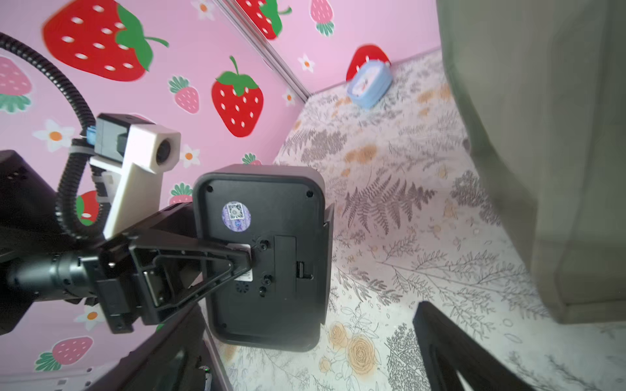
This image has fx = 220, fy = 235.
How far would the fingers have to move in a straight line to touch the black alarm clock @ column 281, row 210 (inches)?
2.4
